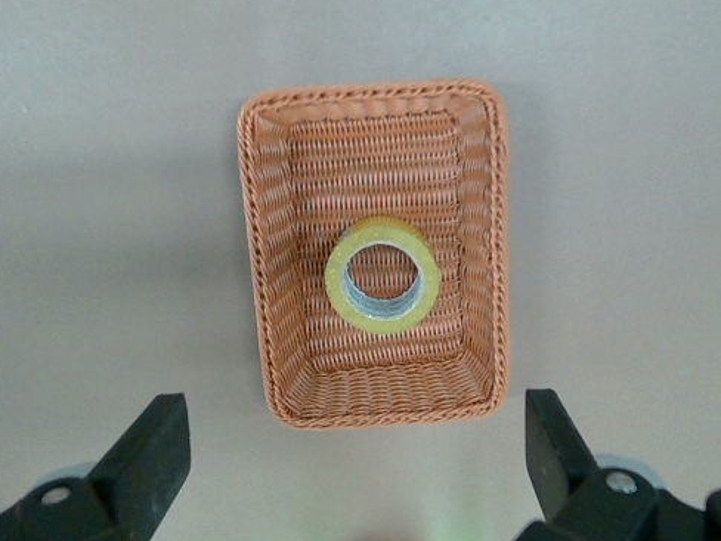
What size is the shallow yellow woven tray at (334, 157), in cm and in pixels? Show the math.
Physical span ≈ 33.7 cm
Edges: (369, 86), (387, 424)
Span in pixels = √((387 - 369)² + (424 - 86)²) = 338 px
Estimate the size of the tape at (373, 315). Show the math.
Physical span ≈ 11.6 cm
Edges: (358, 326), (409, 225)
Span in pixels = √((409 - 358)² + (326 - 225)²) = 113 px
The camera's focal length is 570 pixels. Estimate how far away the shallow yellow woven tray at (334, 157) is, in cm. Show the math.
Depth = focal length · physical span / span in pixels = 570 · 33.7 / 338 = 56.8 cm
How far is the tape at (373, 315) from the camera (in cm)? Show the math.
Depth = focal length · physical span / span in pixels = 570 · 11.6 / 113 = 58.5 cm
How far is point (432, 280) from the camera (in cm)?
56.2
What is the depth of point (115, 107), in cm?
56.9
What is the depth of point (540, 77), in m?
0.567
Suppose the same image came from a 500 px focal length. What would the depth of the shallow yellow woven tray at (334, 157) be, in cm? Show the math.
Depth = focal length · physical span / span in pixels = 500 · 33.7 / 338 = 49.9 cm
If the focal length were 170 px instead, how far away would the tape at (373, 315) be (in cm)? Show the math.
Depth = focal length · physical span / span in pixels = 170 · 11.6 / 113 = 17.5 cm
